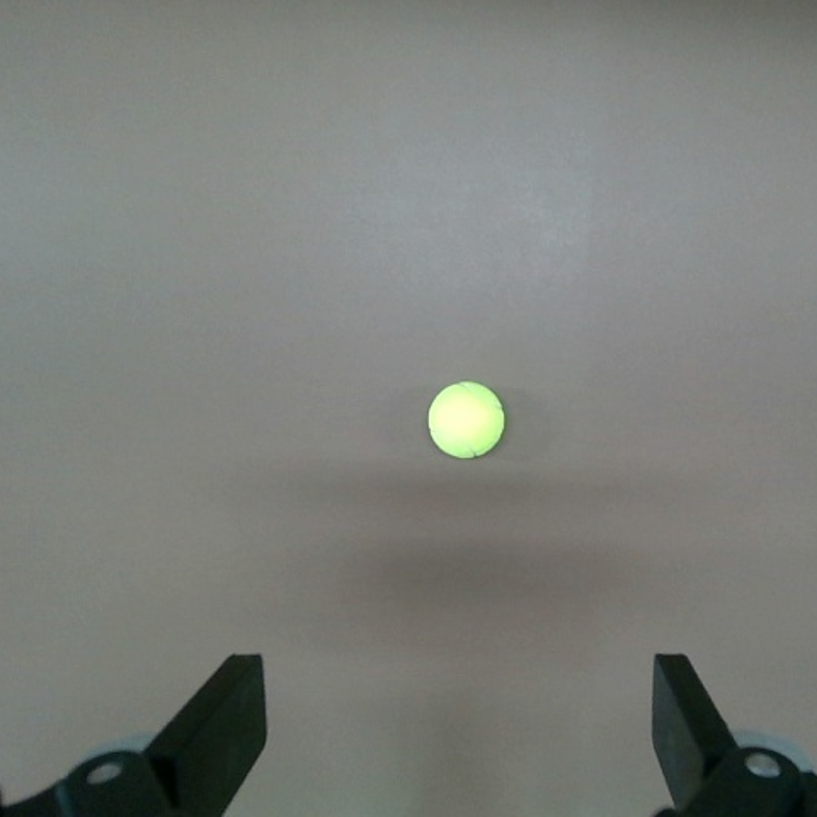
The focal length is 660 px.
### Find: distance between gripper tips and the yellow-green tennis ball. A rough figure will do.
402 mm

